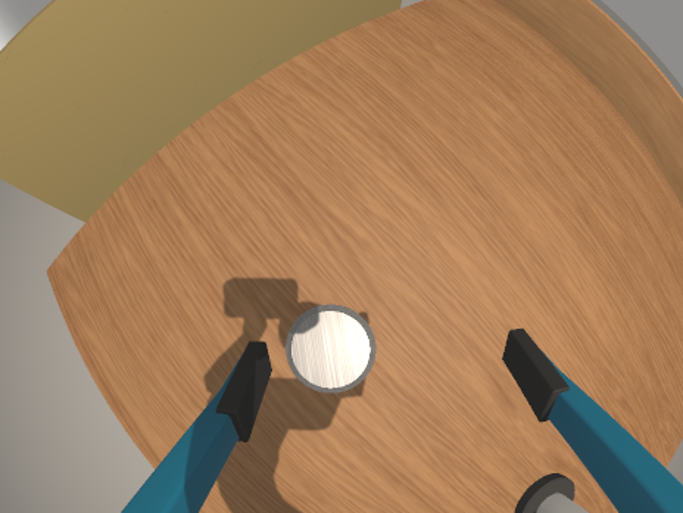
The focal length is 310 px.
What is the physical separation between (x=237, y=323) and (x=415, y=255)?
199 mm

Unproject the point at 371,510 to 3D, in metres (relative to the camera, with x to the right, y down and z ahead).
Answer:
(0.031, 0.280, 0.262)

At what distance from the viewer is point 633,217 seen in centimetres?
34.1

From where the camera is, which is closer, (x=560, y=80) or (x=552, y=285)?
(x=552, y=285)

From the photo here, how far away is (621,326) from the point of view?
306 mm

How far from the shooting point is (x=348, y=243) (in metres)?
0.323

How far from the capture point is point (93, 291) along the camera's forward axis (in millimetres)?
305

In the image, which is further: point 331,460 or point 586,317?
point 586,317

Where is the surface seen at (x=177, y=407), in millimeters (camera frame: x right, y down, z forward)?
(-181, 166, 282)

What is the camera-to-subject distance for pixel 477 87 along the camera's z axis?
374mm

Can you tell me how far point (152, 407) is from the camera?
0.919ft

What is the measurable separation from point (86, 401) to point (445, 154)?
1634 mm

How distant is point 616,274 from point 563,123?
245 mm

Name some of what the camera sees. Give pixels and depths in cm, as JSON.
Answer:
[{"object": "can", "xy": [330, 348], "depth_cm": 17.2}]

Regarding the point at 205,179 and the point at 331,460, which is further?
the point at 205,179

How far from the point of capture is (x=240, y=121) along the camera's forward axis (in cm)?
35.2

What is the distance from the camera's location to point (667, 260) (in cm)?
32.8

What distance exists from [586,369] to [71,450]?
6.366 feet
